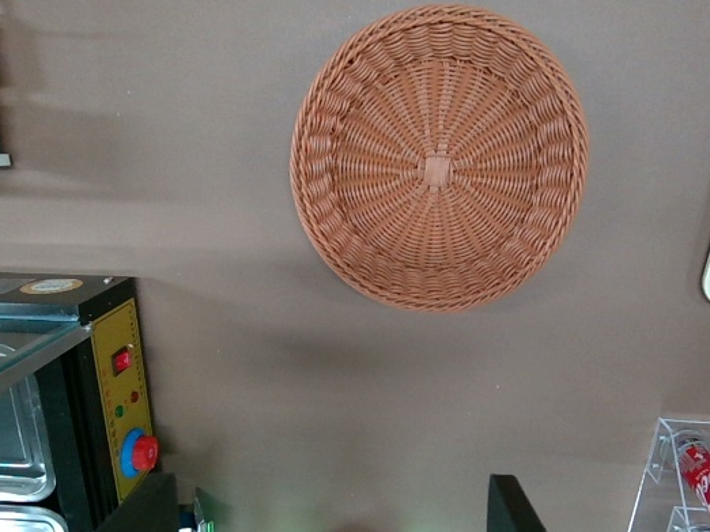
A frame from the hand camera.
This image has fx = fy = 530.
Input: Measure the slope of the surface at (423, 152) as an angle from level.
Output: 3°
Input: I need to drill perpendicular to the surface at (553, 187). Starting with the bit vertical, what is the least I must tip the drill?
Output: 60°
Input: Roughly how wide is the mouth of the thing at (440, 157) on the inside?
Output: 27.7 centimeters
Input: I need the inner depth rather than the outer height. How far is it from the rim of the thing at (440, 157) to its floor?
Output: 4.4 centimeters
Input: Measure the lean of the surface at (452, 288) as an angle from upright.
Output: 31°
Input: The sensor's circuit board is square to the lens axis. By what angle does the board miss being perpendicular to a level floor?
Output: 76°
